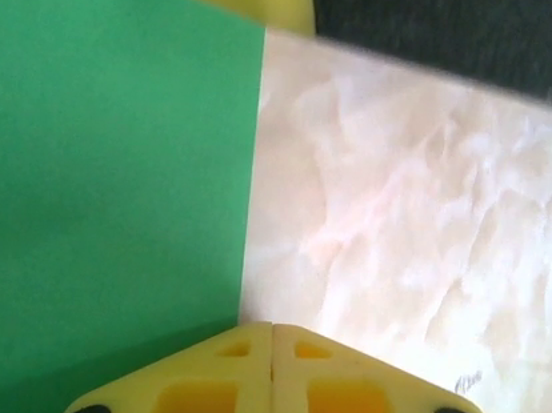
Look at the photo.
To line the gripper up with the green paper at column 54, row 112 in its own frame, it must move 0.047 m up.
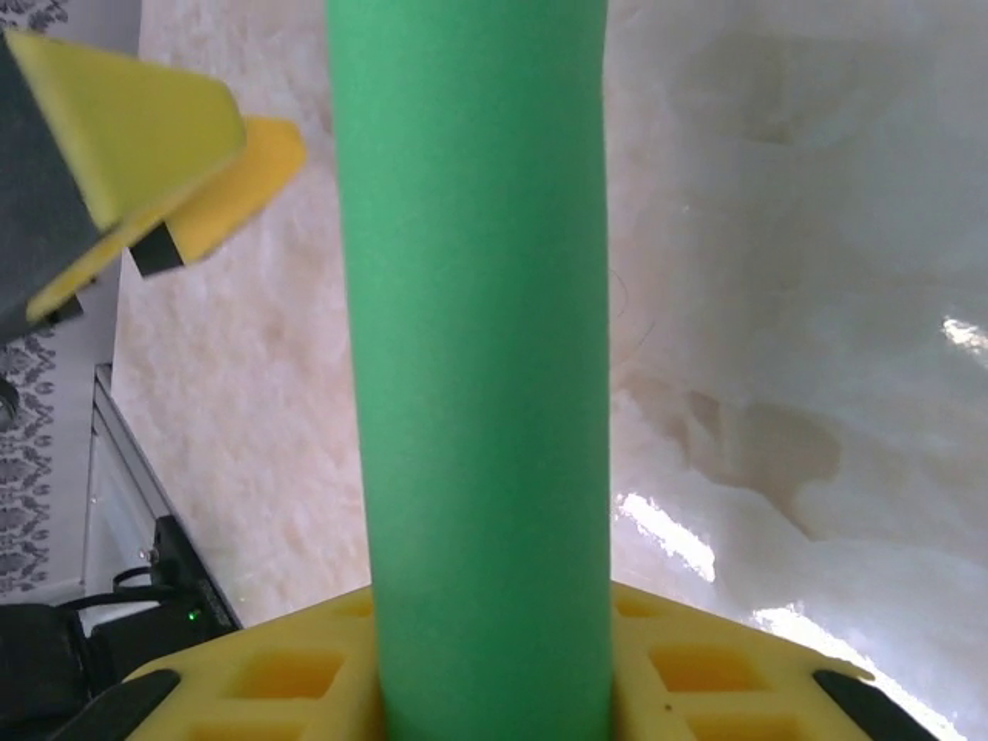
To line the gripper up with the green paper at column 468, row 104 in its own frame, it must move 0.071 m up.
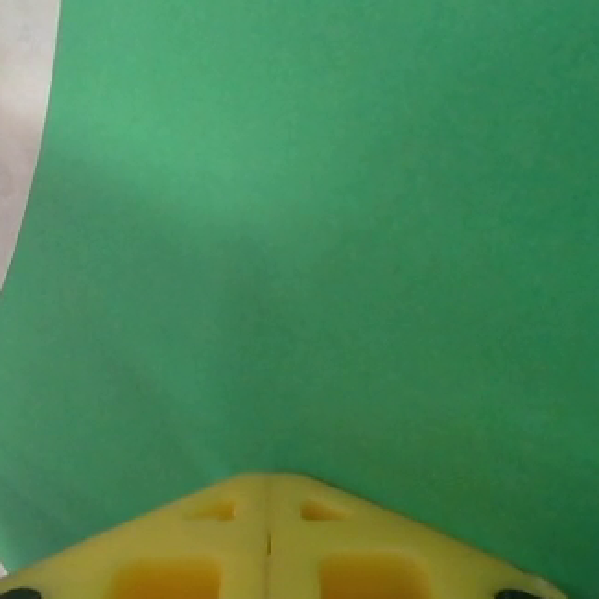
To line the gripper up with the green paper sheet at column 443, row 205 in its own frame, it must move 0.045 m up.
